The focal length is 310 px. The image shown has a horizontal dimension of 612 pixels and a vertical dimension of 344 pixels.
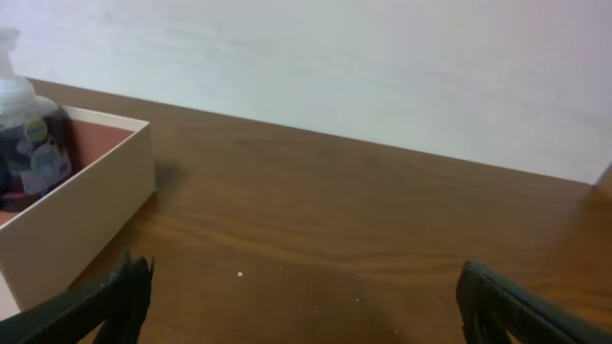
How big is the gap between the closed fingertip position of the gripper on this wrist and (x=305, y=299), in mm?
205

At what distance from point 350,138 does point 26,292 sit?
51.6cm

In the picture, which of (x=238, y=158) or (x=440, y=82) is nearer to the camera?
(x=238, y=158)

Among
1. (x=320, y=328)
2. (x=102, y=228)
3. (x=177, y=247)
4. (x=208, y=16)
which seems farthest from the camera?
(x=208, y=16)

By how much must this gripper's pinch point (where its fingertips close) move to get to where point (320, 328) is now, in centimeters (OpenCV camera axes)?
(1.5, 9.8, 16.6)

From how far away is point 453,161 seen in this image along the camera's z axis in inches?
23.55

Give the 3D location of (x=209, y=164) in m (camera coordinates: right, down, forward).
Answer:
(-0.135, -0.009, 0.450)

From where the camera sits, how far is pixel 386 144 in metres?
0.616

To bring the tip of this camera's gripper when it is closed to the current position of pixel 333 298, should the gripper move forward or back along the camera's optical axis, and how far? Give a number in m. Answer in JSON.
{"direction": "forward", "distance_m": 0.193}

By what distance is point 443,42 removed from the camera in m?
0.513

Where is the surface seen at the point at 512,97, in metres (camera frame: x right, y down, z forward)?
(0.371, -0.129, 0.546)

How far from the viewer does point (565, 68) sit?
1.689 ft

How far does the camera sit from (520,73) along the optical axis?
52.5 cm

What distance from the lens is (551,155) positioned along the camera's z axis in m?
0.589

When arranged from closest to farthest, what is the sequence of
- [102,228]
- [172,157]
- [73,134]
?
[102,228] < [73,134] < [172,157]

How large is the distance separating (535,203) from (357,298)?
39.9 cm

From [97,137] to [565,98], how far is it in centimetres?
72.4

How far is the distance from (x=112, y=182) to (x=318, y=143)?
0.357 meters

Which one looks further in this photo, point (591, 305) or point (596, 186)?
point (596, 186)

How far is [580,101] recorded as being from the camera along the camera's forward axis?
53.8 centimetres

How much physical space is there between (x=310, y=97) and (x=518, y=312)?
1.786 feet

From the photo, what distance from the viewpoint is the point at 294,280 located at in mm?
298

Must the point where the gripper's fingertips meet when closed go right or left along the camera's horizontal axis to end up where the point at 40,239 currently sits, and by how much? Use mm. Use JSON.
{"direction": "left", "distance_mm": 182}

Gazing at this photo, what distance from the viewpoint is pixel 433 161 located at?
583mm

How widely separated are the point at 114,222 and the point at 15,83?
0.154 metres

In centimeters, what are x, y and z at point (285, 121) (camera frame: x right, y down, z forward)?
(-3.5, -9.7, 61.6)

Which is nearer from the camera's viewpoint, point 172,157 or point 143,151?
point 143,151
